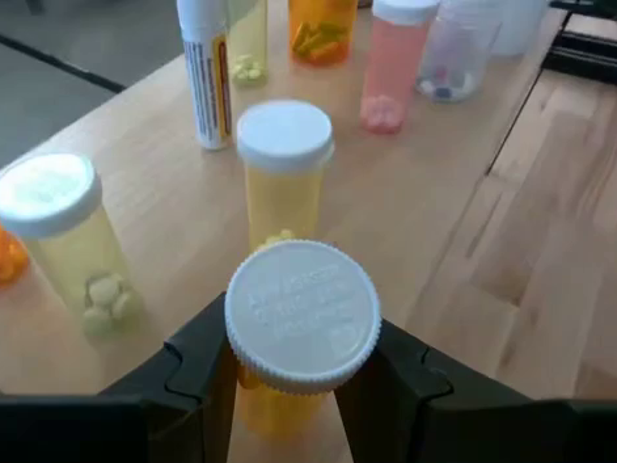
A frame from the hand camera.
> What's the grasp width for the white cap near (x=301, y=299) in inches?
1.1 inches
> Tell me which of the pale yellow bottle near (x=283, y=129) and the white cap near (x=301, y=299) sits nearer to the lens.
a: the white cap b: the pale yellow bottle
a
